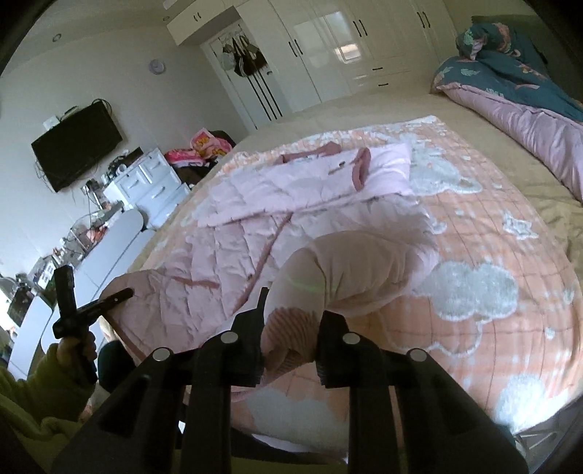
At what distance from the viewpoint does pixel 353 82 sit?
2.061 meters

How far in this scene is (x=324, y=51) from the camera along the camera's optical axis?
1.855 meters

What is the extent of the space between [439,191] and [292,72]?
2621 mm

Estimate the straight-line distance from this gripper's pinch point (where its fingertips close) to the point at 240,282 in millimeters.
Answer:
236

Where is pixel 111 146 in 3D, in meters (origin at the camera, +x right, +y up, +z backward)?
(-1.501, 0.785, -1.308)

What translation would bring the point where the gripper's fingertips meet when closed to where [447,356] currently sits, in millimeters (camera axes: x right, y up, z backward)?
(157, -81, -30)

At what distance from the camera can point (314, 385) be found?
21.2cm

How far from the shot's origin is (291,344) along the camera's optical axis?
0.083m

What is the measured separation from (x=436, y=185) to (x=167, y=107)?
2.706 m

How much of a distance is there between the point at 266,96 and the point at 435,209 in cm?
339.9

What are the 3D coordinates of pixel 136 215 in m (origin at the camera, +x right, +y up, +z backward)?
(-1.073, 0.168, -1.290)

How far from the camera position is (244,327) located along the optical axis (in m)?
0.084

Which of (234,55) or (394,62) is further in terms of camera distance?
(234,55)

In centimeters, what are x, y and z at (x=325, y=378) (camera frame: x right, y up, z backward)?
(1.2, -4.7, -6.5)

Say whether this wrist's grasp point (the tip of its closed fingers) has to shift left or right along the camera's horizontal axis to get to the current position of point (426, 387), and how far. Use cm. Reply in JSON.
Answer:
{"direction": "right", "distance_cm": 4.1}

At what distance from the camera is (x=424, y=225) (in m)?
0.269

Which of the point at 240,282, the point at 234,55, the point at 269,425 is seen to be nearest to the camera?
the point at 269,425

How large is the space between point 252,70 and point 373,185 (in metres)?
3.311

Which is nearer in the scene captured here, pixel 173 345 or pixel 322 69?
pixel 173 345

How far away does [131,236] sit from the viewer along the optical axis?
1242 mm

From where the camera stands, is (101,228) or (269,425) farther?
(101,228)

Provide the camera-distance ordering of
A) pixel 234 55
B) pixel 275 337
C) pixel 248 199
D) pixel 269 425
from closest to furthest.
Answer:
pixel 275 337, pixel 269 425, pixel 248 199, pixel 234 55

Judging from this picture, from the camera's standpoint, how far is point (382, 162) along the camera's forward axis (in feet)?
1.318

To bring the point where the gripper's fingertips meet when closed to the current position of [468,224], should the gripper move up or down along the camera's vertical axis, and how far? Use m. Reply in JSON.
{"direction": "up", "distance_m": 0.060}

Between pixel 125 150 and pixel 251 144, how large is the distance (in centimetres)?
132.1

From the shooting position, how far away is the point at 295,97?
2358 millimetres

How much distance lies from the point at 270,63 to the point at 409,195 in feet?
8.950
